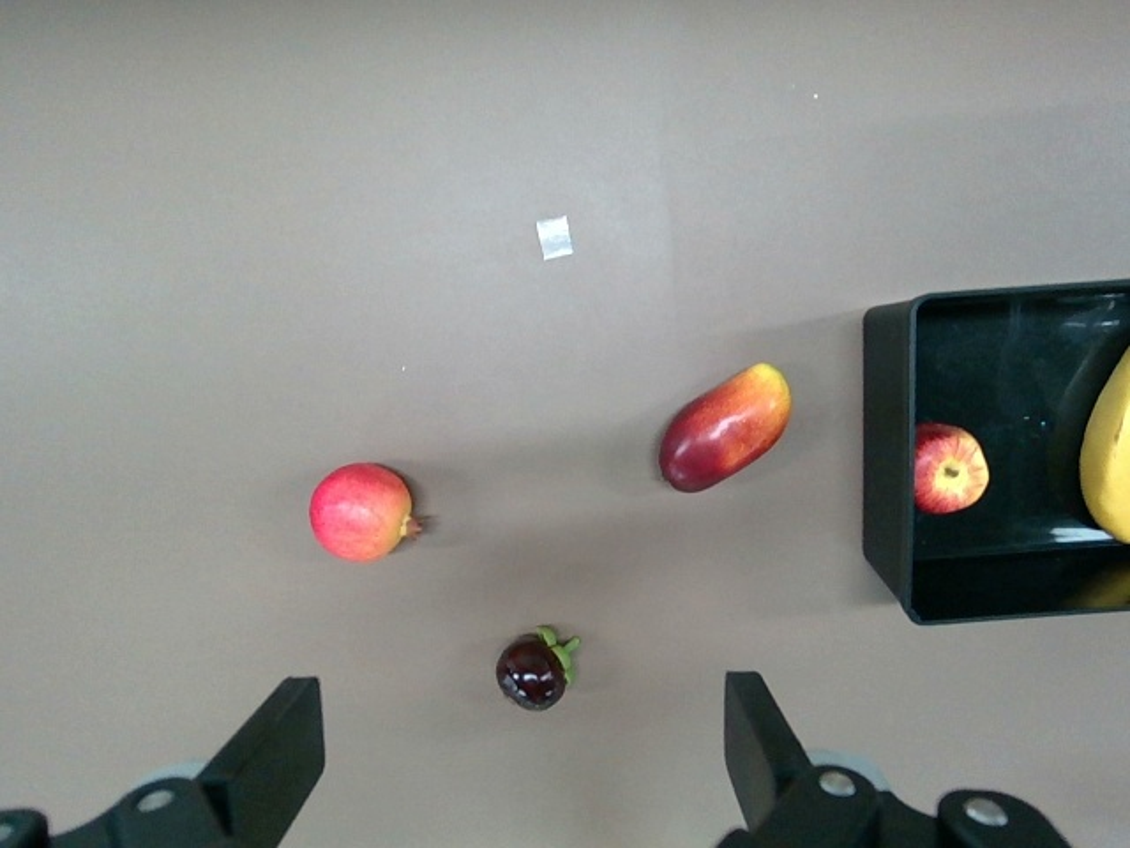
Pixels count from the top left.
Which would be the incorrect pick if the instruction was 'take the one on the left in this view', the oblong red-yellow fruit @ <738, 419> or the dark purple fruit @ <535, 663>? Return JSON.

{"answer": "the oblong red-yellow fruit"}

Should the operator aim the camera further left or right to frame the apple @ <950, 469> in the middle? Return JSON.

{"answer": "right"}

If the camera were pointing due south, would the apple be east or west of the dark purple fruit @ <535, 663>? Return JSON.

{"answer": "west"}

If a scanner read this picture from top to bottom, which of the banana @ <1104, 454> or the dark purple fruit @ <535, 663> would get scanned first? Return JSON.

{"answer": "the banana"}

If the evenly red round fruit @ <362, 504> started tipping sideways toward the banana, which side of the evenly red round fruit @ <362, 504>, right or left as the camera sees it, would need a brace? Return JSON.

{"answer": "right"}

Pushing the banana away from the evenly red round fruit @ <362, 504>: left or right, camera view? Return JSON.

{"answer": "right"}

